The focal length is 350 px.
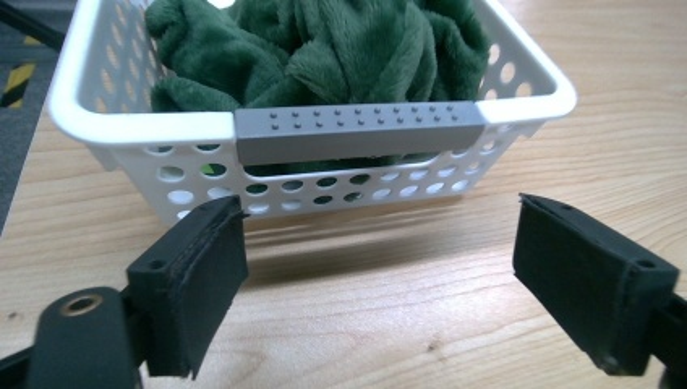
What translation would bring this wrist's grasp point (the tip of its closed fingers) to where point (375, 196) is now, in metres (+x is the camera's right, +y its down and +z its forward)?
(0.006, -0.006, 0.057)

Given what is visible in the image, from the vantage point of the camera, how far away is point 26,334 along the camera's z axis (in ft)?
0.420

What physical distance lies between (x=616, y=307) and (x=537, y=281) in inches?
0.91

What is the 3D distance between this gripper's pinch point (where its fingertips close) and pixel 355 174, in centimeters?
3.7

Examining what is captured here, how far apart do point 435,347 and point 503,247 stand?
0.066 m

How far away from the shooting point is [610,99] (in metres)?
0.271

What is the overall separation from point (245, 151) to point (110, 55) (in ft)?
0.238

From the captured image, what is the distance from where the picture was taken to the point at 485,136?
139mm

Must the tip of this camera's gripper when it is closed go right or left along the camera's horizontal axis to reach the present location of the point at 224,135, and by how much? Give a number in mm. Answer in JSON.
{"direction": "left", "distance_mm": 43}

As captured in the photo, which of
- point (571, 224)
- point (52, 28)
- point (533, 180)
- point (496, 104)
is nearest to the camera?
point (571, 224)

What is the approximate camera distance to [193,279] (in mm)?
68

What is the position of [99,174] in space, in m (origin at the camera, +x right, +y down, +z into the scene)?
(-0.119, -0.010, 0.170)

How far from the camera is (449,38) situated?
0.549 ft

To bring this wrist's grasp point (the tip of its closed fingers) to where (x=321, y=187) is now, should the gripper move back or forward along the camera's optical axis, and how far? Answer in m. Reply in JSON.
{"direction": "forward", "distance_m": 0.036}

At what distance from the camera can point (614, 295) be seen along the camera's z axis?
0.066m

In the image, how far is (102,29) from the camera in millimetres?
121

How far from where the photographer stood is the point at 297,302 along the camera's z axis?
14.9 centimetres

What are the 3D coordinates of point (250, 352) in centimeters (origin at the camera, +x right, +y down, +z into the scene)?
(-3.6, 6.1, 13.6)

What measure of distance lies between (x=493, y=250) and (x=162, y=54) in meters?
0.191

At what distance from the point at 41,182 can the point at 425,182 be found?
18.1 cm

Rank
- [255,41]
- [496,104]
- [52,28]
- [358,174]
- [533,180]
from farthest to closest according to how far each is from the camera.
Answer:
[52,28] → [533,180] → [255,41] → [358,174] → [496,104]

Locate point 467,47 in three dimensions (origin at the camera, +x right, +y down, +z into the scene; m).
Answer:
(0.059, -0.070, 0.166)

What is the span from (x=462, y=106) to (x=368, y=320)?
0.093 metres

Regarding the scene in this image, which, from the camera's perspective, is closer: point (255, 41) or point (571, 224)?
point (571, 224)

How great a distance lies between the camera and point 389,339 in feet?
0.477

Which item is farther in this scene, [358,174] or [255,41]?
[255,41]
